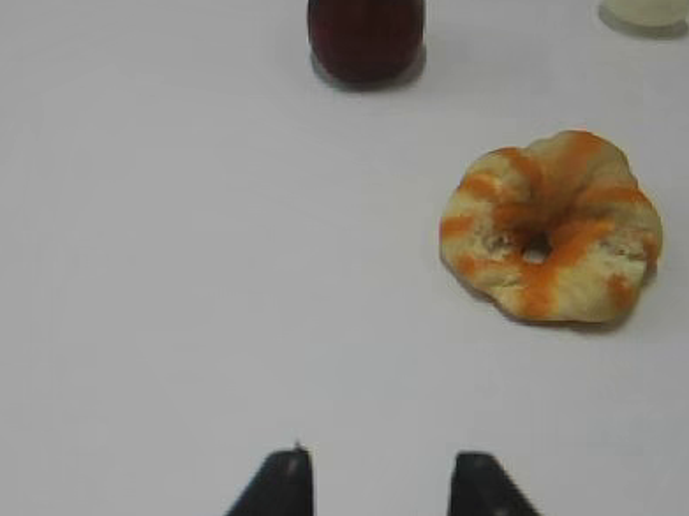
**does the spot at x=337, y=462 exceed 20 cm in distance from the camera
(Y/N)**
Y.

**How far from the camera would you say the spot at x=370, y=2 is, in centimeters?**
About 46.3 cm.

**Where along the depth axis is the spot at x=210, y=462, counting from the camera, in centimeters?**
About 34.8 cm.

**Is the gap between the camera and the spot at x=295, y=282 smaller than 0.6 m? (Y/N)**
Y.

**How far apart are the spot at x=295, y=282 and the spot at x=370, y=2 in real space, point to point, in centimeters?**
About 16.0 cm.

